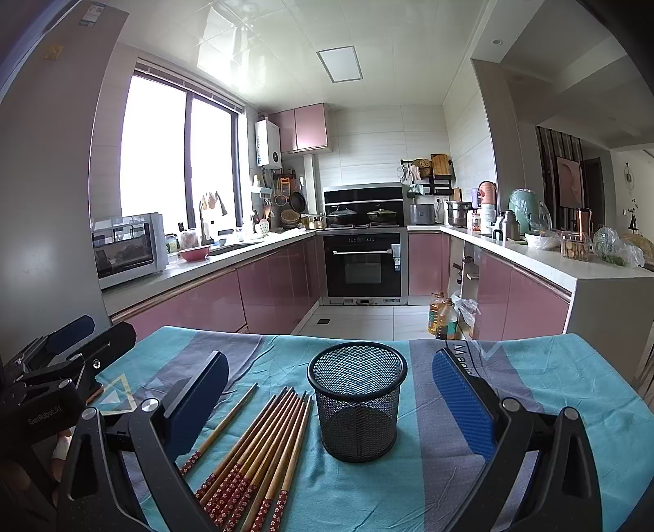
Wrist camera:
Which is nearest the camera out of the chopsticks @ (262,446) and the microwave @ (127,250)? The chopsticks
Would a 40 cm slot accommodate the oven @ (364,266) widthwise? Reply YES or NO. NO
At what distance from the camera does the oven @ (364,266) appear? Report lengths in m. 2.479 m
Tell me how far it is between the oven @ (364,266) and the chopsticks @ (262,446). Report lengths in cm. 232.0 cm
